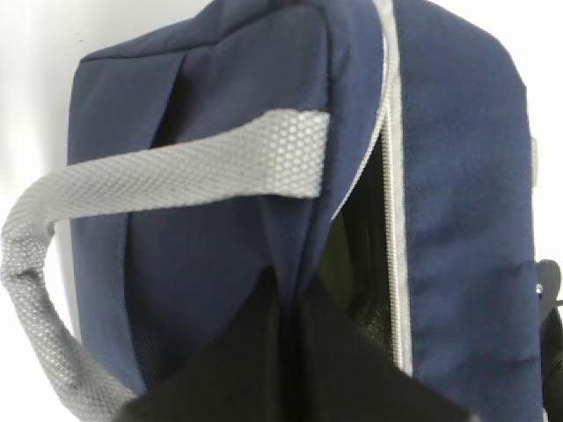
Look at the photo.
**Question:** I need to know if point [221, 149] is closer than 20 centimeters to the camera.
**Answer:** Yes.

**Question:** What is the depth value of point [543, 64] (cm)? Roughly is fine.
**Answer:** Roughly 47 centimeters from the viewpoint.

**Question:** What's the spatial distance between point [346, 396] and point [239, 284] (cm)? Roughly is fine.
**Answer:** Somewhere around 6 centimeters.

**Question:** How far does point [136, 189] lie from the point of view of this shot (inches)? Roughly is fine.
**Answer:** I'd say 4 inches.

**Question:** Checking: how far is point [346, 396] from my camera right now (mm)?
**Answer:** I'd estimate 61 millimeters.

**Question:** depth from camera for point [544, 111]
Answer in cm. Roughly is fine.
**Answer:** Around 47 centimeters.

